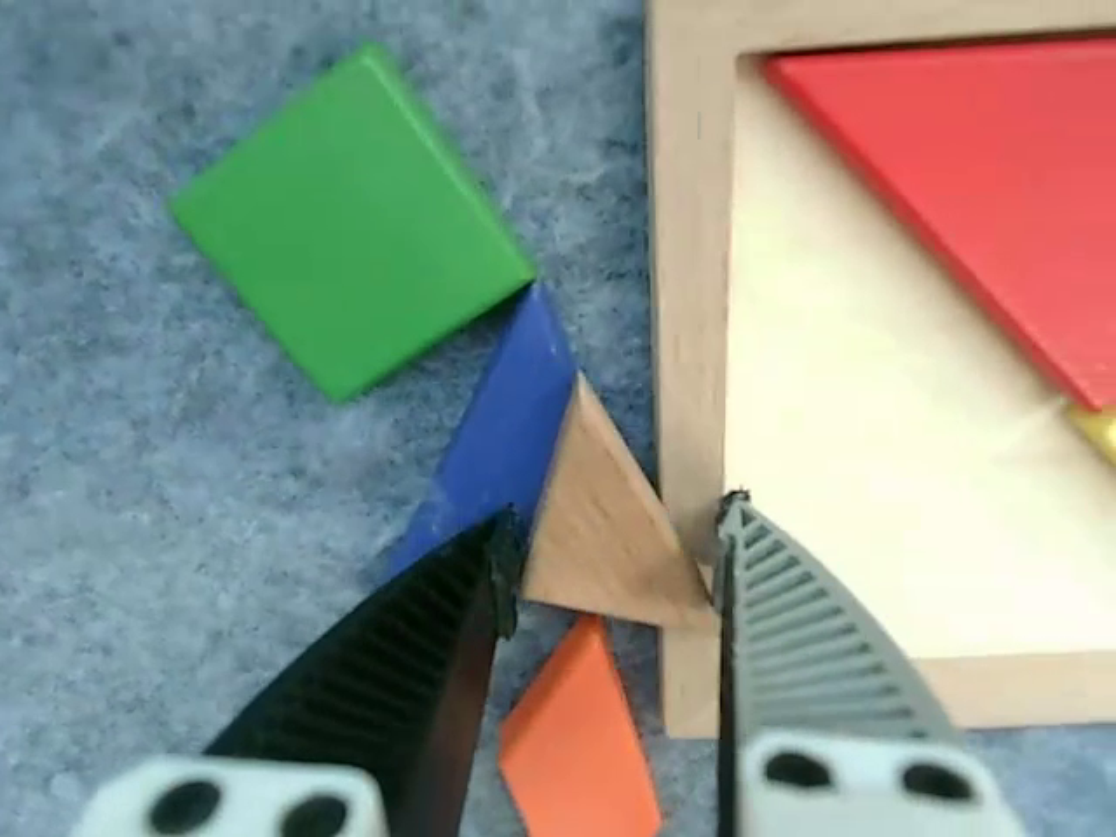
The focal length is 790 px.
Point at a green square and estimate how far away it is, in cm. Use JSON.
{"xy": [346, 222], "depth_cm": 9.9}
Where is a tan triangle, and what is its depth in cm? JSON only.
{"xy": [605, 550], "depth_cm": 11.4}
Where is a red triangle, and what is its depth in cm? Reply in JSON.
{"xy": [986, 143], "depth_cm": 9.5}
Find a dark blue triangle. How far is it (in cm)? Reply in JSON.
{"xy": [494, 462], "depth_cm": 11.4}
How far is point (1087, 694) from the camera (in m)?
0.135
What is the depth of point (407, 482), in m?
0.126
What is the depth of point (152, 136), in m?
0.104
